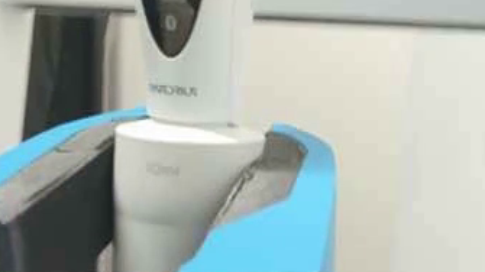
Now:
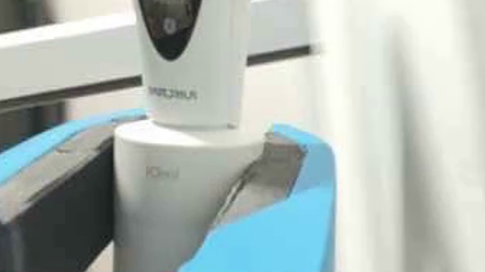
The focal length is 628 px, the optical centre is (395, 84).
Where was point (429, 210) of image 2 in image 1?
out of view
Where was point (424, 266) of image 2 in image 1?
out of view
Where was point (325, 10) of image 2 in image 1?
out of view
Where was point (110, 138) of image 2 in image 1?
on the gripper
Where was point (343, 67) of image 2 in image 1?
out of view
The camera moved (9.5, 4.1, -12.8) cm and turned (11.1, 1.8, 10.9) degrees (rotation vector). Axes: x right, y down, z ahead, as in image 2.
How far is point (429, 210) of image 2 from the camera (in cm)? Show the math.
Match in image 1: out of view, so can't triangulate
Estimated depth: about 40.7 cm
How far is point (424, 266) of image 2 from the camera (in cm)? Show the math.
Match in image 1: out of view, so can't triangulate
Estimated depth: about 42.1 cm
